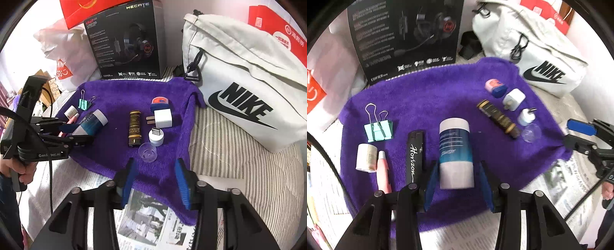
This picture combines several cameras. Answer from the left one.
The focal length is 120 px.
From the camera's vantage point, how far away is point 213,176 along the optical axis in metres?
0.156

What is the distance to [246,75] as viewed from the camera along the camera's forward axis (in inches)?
5.08

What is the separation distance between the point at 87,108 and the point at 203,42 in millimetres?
303

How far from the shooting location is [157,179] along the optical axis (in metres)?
0.163

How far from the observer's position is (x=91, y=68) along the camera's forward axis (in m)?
0.315

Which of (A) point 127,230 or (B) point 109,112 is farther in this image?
(B) point 109,112

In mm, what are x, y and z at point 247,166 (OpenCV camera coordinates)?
(163, 63, 156)

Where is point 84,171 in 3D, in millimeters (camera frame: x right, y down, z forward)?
(-134, 76, 182)

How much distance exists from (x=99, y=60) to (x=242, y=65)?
0.379 m

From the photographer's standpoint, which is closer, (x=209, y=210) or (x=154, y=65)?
(x=209, y=210)

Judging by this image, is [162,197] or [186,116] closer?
[162,197]

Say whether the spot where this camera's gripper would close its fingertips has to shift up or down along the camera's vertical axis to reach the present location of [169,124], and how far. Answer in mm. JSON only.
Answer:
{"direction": "up", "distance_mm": 48}

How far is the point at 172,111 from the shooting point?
0.231 meters

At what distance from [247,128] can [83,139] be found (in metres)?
0.298

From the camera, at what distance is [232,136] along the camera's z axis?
0.636 ft

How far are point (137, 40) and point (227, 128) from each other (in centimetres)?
28.9

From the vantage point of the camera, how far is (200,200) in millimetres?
65

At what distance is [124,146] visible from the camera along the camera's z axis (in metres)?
0.201

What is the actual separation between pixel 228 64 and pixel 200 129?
131mm

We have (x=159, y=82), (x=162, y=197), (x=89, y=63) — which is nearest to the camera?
(x=162, y=197)

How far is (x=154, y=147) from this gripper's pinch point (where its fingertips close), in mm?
64

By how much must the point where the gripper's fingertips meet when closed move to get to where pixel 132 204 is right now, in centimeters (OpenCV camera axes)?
(-3.6, 7.2, 1.9)

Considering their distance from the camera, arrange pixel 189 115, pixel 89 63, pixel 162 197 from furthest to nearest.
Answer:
1. pixel 89 63
2. pixel 189 115
3. pixel 162 197

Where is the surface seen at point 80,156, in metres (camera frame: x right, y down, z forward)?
(-0.123, 0.041, 0.160)

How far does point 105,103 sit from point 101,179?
18.7 centimetres

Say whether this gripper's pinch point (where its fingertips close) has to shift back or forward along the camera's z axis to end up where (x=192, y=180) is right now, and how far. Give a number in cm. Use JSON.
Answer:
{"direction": "back", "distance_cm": 4.8}

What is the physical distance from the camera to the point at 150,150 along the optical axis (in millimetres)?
191
